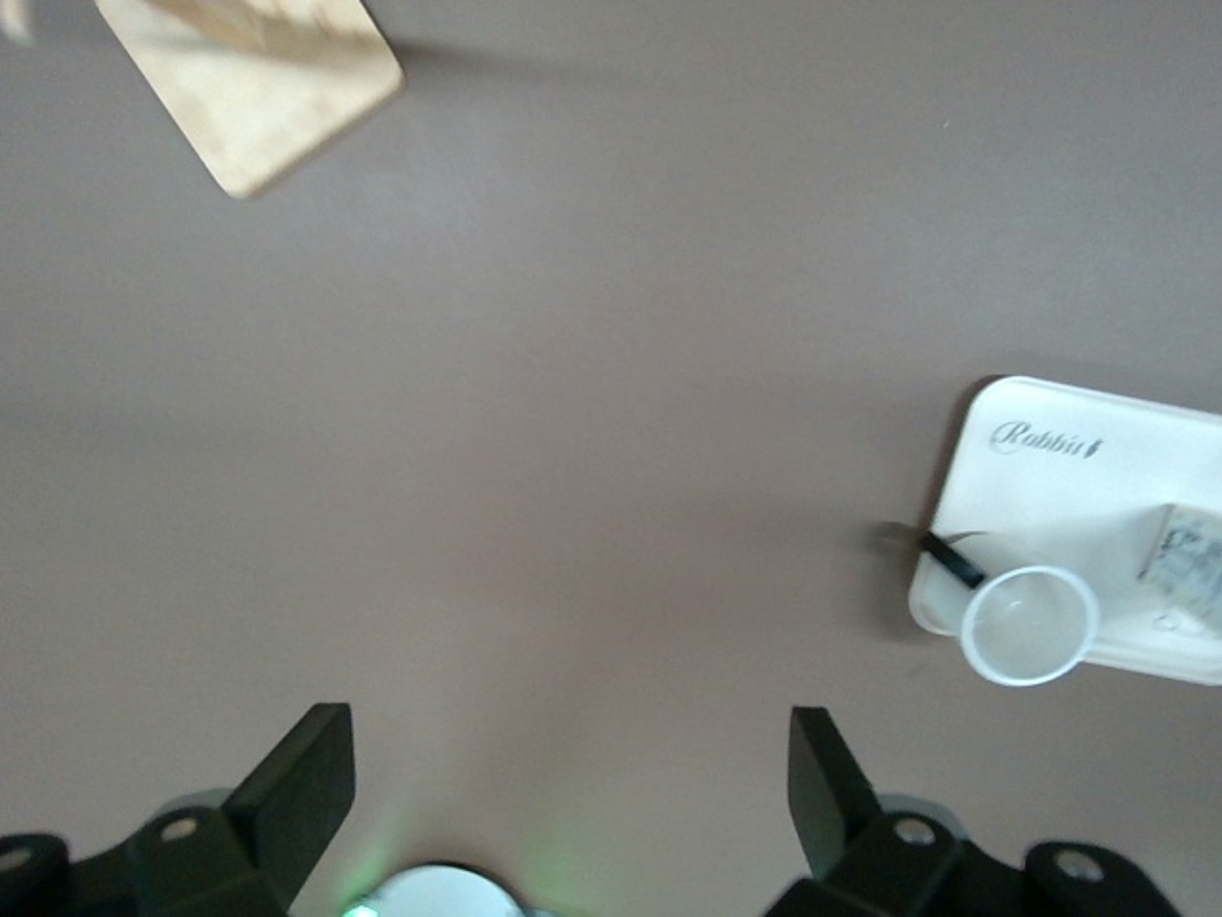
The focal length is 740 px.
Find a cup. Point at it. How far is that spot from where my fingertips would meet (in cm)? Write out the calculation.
Where the fingertips would meet: at (570, 746), depth ≈ 16.4 cm
Cup: at (1020, 612), depth ≈ 62.2 cm
Forward = object depth − fingertip depth = 62.2 − 16.4 = 45.8 cm
Right of the fingertips ≈ 35.1 cm
Down from the fingertips ≈ 6.1 cm
Straight-line distance = √(forward² + right² + down²) = √(45.8² + 35.1² + 6.1²) = 58.0 cm
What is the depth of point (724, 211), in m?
0.55
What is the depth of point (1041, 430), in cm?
58.5
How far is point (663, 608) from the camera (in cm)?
63.0
